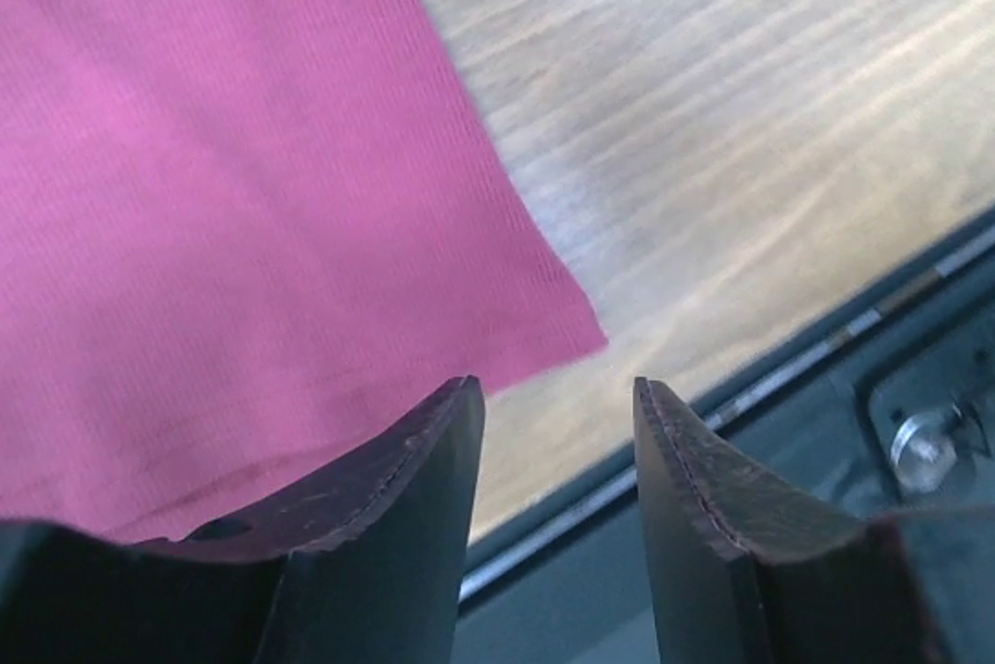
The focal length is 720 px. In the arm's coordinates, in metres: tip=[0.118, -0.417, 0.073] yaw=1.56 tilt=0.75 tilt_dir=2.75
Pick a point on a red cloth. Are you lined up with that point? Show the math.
Red cloth: pixel (264, 231)
Spot straight below the gripper: (494, 331)
Offset right in the picture ≈ -0.058 m
Offset up in the picture ≈ 0.030 m
Picture right, in the arm's axes = (cos(yaw), sin(yaw)) = (cos(1.56), sin(1.56)) = (0.011, 1.000)
Picture up, in the arm's axes = (-sin(yaw), cos(yaw)) = (-1.000, 0.011)
Move = offset right × picture right + offset up × picture up = -0.058 × (0.011, 1.000) + 0.030 × (-1.000, 0.011) = (-0.031, -0.058) m
New position = tip + move = (0.118, -0.417) + (-0.031, -0.058) = (0.087, -0.475) m
Length of the move = √((-0.031)² + (-0.058)²) = 0.066 m
Lined up (within 0.02 m)? 0.066 ≥ 0.02, so no
